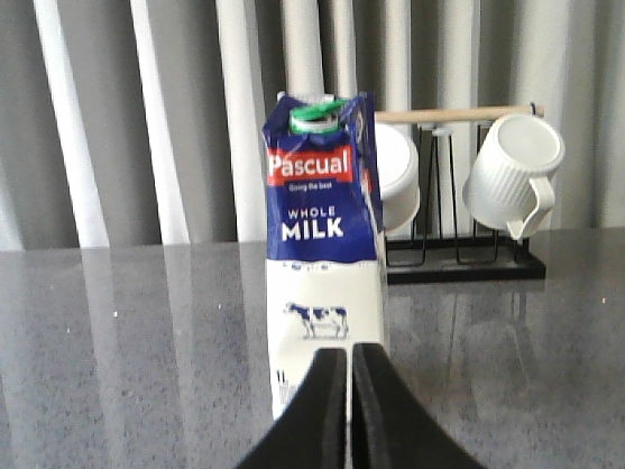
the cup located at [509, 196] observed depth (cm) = 54.7
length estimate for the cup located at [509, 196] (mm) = 118
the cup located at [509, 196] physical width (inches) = 3.2
